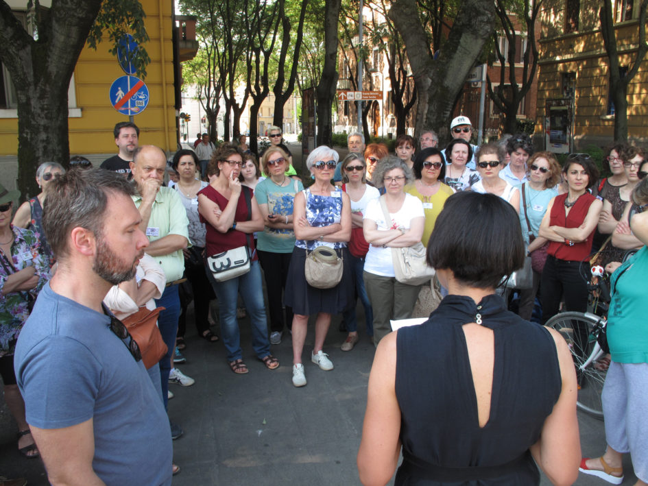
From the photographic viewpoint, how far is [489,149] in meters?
5.07

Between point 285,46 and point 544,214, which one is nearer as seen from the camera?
point 544,214

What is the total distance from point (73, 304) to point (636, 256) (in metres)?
2.75

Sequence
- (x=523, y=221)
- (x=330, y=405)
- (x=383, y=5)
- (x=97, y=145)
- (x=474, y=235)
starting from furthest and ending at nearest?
(x=383, y=5) → (x=97, y=145) → (x=523, y=221) → (x=330, y=405) → (x=474, y=235)

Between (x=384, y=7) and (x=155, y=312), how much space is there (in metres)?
21.2

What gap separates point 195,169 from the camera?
5.75 m

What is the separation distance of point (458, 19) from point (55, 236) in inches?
330

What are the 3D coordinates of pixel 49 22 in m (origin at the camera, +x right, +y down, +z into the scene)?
(-3.30, -2.65, 6.28)

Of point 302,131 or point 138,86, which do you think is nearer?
point 138,86

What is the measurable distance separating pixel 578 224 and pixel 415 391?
355 cm

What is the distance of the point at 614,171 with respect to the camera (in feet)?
17.6

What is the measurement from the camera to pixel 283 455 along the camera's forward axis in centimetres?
350

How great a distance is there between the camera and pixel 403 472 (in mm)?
1657

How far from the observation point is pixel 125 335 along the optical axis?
1781 mm

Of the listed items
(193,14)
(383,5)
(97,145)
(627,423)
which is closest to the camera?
(627,423)

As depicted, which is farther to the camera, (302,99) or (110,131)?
(302,99)

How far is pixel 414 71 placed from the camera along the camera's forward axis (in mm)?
10047

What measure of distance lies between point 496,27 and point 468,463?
20661mm

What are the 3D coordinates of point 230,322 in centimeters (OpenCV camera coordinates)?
(-84, 71, 467)

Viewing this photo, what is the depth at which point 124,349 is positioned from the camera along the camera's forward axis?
1.70 metres

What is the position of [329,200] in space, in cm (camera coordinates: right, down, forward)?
(5, -38, 460)

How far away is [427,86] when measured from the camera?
980cm

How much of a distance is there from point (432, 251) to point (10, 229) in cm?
296
